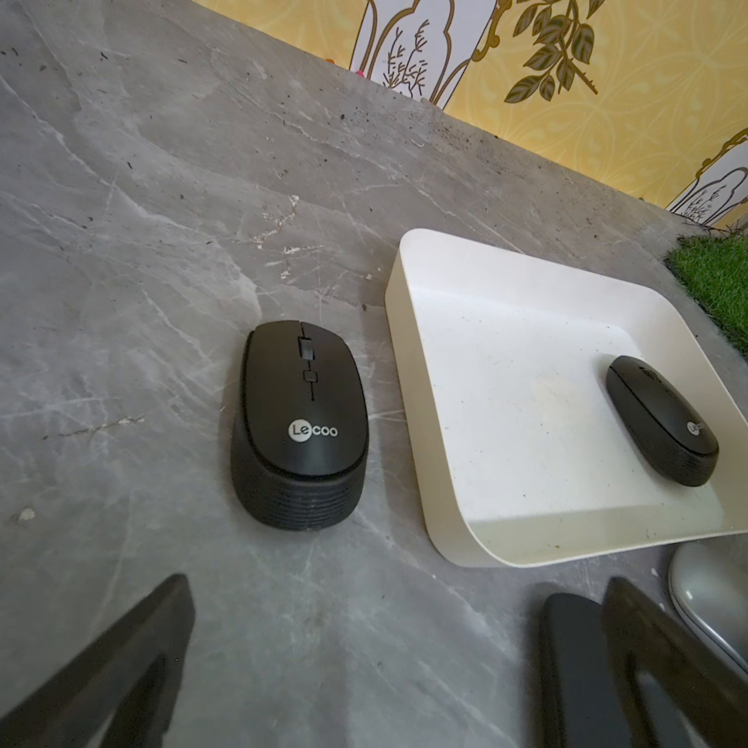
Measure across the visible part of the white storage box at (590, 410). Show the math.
True size ≈ 18.9 cm
Edges: (568, 267), (613, 551)
Apparent size = √((613 − 568)² + (551 − 267)²) = 288 px
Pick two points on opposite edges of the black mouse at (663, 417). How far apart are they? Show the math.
True size ≈ 4.6 cm
Edges: (635, 440), (686, 400)
Apparent size = √((686 − 635)² + (440 − 400)²) = 65 px
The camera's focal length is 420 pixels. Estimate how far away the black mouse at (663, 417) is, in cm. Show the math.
Distance = focal length × true size / apparent size = 420 × 4.6 / 65 = 29.7 cm
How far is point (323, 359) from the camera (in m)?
0.203
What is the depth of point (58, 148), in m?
0.232
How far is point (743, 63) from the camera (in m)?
0.540
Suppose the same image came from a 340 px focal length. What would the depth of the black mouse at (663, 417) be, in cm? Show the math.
Distance = focal length × true size / apparent size = 340 × 4.6 / 65 = 24.1 cm
